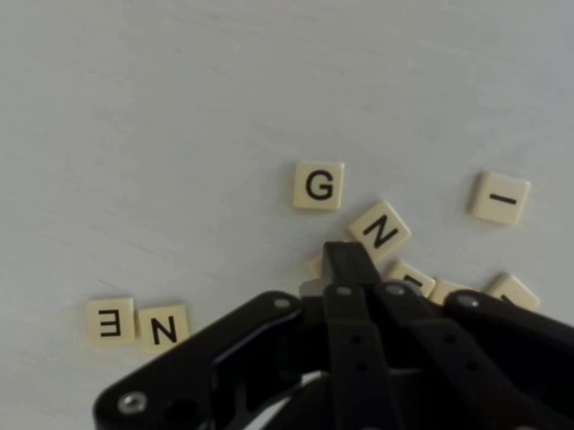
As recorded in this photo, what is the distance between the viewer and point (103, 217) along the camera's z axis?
0.174m

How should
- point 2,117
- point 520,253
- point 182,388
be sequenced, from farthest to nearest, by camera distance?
point 520,253, point 2,117, point 182,388

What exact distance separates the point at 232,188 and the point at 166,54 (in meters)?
0.056

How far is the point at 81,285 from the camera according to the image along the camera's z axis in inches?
6.96

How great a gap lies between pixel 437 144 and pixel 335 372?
119 mm

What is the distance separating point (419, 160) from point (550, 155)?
0.052 metres

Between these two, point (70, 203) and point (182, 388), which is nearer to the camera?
point (182, 388)

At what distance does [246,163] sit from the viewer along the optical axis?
0.174 meters

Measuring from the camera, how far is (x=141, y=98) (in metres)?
0.168

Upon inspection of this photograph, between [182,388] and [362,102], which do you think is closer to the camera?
[182,388]

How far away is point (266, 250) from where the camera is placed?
18.0cm

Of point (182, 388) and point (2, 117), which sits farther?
point (2, 117)

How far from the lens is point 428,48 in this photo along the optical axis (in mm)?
173

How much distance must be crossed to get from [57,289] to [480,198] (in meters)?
0.174

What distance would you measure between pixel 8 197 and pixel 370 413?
0.161 meters

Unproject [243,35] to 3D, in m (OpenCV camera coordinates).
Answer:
(-0.016, -0.068, 0.167)

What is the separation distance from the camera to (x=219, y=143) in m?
0.172

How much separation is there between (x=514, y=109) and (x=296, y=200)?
3.62 inches

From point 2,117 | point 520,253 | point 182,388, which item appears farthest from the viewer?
point 520,253

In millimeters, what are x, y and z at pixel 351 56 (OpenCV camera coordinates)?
(25, -60, 171)

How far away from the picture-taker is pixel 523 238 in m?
0.186

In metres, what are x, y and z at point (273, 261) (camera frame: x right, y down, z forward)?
(-0.006, 0.019, 0.181)

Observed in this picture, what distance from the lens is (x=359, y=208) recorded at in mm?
180
